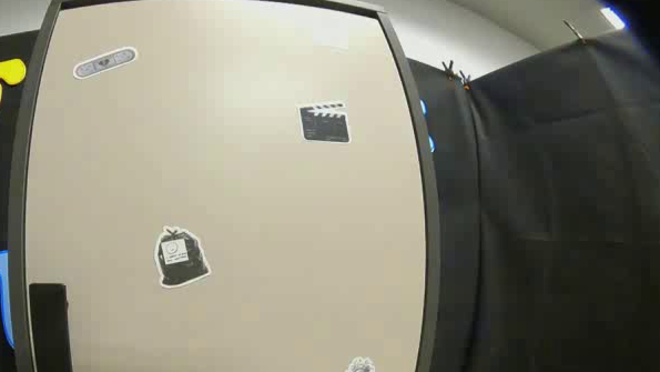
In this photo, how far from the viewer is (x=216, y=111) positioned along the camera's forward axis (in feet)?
0.964

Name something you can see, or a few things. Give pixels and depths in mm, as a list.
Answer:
- dark vertical handle (53, 352): 191 mm
- tall beige shoe cabinet door (232, 224): 272 mm

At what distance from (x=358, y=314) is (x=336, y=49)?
0.284 m

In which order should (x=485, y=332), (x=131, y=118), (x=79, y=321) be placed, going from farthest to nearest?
(x=485, y=332) > (x=131, y=118) > (x=79, y=321)

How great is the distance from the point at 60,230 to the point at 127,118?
0.123 metres

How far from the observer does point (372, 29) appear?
1.226ft

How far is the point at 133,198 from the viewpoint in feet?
0.834

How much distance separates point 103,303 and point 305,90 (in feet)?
0.890

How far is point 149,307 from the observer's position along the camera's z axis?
236 millimetres

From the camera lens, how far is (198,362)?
9.32 inches

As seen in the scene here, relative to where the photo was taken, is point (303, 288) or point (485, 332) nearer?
point (303, 288)

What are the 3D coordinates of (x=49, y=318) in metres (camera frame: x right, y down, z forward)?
(-0.212, 0.110, 0.199)

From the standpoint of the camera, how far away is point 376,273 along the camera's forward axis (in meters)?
0.297

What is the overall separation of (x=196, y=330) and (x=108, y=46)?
31.4cm

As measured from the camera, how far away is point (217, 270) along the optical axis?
0.853ft

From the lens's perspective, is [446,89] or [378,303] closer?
[378,303]

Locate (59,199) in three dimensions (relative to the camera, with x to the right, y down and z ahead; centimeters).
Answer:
(-21.2, 0.1, 23.4)

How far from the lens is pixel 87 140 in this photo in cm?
25.5
